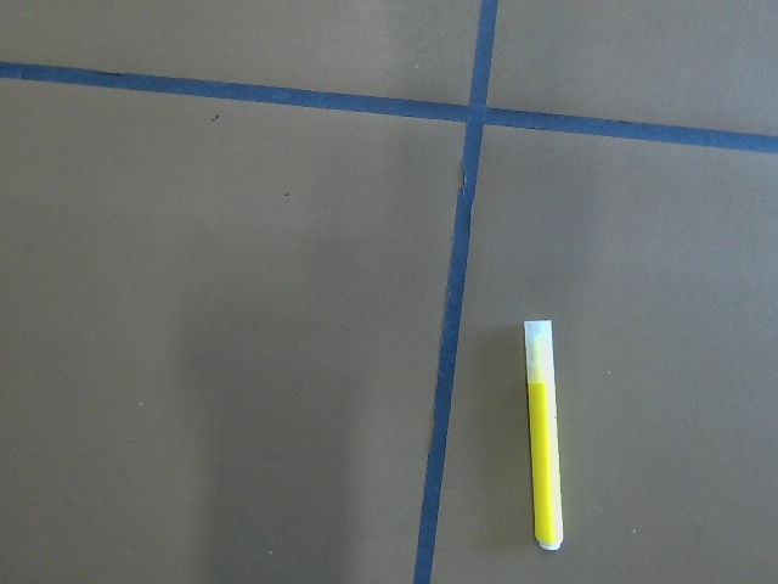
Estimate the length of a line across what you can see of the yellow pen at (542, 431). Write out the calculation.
Real span ≈ 13.4 cm
Edge pixels: (537, 322), (549, 549)
Span in pixels = √((549 − 537)² + (549 − 322)²) = 227 px
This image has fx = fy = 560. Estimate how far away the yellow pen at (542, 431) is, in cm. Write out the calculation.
Distance from the camera = focal length × real span / span in pixels = 560 × 13.4 / 227 = 33.1 cm
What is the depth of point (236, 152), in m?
0.348
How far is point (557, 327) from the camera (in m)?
0.338
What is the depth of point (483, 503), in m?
0.338
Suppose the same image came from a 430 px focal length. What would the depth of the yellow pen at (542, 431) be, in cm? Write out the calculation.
Distance from the camera = focal length × real span / span in pixels = 430 × 13.4 / 227 = 25.4 cm
